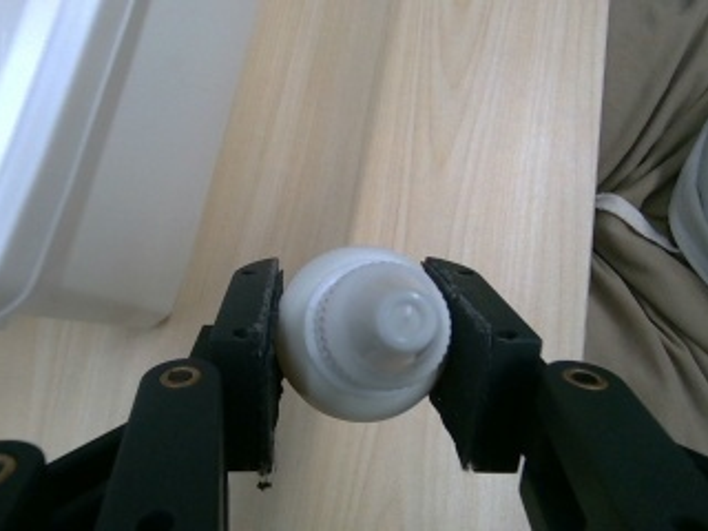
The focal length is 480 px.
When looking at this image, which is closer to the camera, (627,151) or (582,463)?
(582,463)

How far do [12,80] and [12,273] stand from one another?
20.0 centimetres

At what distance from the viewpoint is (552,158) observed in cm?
22.4

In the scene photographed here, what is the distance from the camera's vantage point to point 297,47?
23.1 centimetres

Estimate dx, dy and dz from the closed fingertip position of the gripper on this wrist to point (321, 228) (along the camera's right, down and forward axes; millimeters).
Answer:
(-14, -24, 99)

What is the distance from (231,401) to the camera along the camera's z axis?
75mm

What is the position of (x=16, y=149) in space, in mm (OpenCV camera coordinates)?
(-63, -22, 83)

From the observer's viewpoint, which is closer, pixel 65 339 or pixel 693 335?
pixel 65 339

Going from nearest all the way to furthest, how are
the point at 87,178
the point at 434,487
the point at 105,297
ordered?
the point at 87,178 → the point at 105,297 → the point at 434,487

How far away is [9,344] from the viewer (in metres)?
0.20

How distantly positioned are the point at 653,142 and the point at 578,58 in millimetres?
130

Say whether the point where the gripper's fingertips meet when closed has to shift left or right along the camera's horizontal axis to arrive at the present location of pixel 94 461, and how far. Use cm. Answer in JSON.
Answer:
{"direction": "left", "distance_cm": 3.4}

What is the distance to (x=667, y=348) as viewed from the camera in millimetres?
286

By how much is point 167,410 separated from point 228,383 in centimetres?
1.4

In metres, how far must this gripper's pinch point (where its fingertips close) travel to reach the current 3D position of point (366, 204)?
0.11

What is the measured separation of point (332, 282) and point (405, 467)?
13.8cm

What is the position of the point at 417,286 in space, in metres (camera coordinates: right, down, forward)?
(0.010, 0.003, 0.082)

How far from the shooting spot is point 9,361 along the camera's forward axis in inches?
7.73

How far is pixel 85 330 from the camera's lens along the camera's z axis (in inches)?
7.88

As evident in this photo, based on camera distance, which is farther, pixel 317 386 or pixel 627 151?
pixel 627 151

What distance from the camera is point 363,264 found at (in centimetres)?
8.8

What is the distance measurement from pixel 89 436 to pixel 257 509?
0.253 feet

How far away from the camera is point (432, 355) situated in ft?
0.28

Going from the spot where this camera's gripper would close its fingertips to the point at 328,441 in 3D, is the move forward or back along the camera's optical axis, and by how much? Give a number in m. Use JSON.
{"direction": "forward", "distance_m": 0.083}

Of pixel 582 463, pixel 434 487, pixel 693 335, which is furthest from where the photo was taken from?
pixel 693 335

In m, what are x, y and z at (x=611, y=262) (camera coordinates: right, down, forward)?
(0.159, -0.002, 0.313)

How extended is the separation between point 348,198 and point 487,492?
134 millimetres
